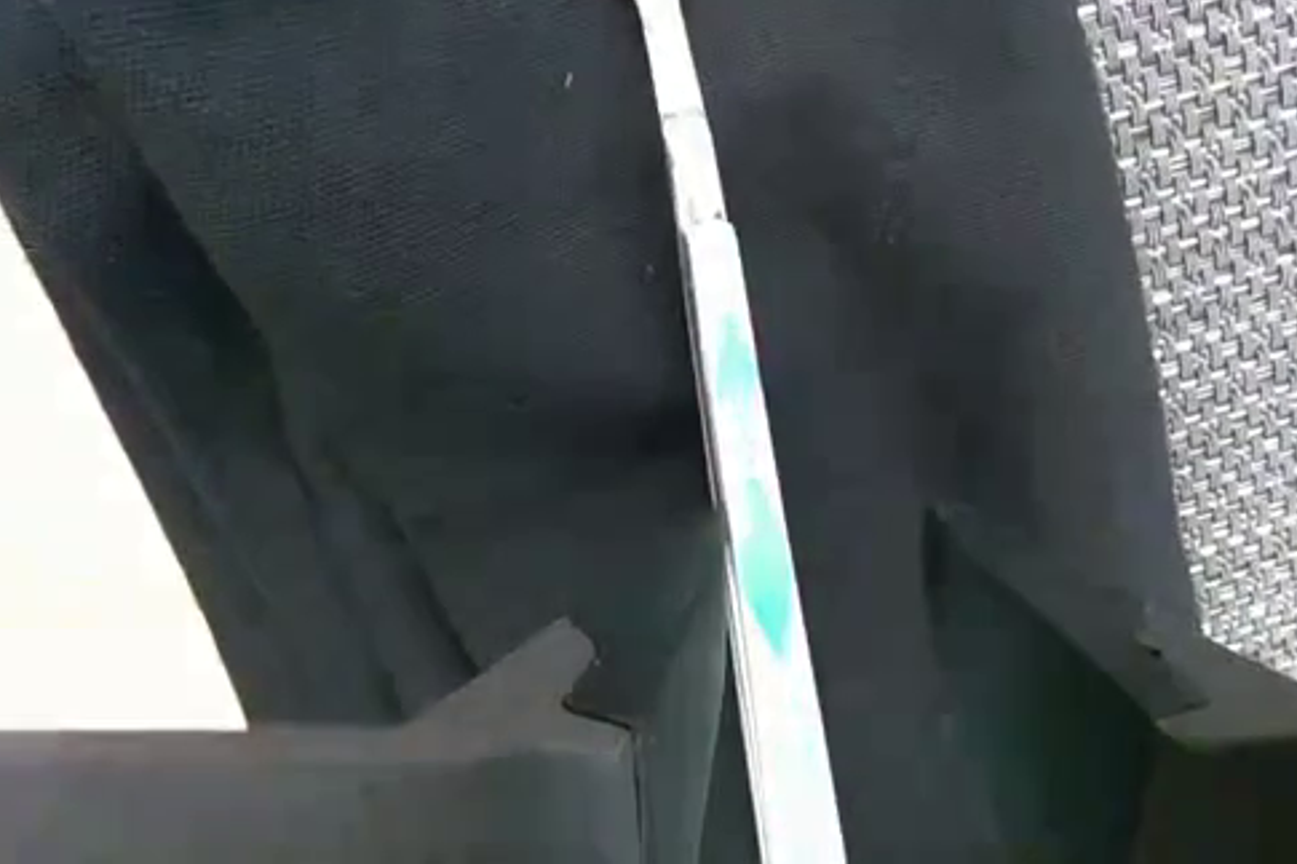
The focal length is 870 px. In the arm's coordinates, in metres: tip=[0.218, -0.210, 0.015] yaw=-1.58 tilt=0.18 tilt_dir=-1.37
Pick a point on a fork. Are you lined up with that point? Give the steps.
Fork: at (723, 359)
Spot straight below the gripper: (797, 483)
Gap right in the image ≈ -0.011 m
Gap up in the image ≈ 0.020 m
Image right, in the arm's axes = (cos(yaw), sin(yaw)) = (cos(-1.58), sin(-1.58)) = (-0.009, -1.000)
Image up, in the arm's axes = (-sin(yaw), cos(yaw)) = (1.000, -0.009)
Move = gap right · image right + gap up · image up = -0.011 · (-0.009, -1.000) + 0.020 · (1.000, -0.009) = (0.020, 0.011) m
New position = tip + move = (0.218, -0.210) + (0.020, 0.011) = (0.238, -0.199) m
Length of the move = √(0.020² + 0.011²) = 0.023 m
Lined up (within 0.02 m)? 0.023 ≥ 0.02, so no
